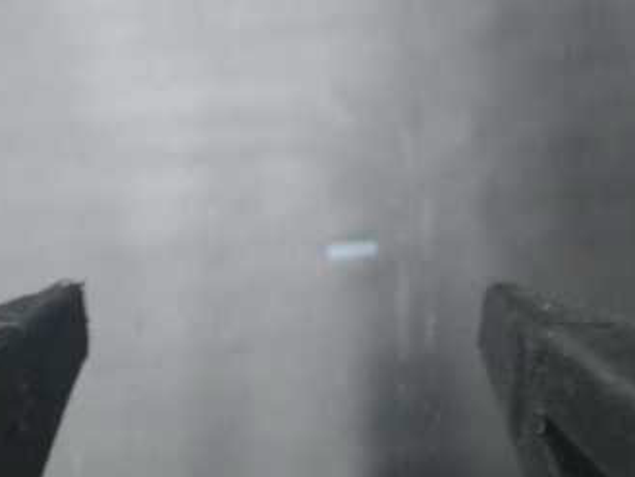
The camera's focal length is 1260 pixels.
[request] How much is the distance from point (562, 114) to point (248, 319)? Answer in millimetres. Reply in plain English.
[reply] The vector from point (562, 114) to point (248, 319) has a length of 149 millimetres.
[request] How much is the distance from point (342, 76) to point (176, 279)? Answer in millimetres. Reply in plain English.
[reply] The vector from point (342, 76) to point (176, 279) has a length of 118 millimetres.
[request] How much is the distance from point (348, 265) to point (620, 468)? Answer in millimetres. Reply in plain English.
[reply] The vector from point (348, 265) to point (620, 468) has a length of 341 millimetres.
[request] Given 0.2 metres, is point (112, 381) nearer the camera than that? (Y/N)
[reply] N
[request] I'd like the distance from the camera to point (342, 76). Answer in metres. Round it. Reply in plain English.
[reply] Point (342, 76) lies at roughly 0.52 metres from the camera.
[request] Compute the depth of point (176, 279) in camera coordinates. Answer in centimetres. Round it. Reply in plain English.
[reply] Measured from the camera, point (176, 279) is 46 centimetres away.
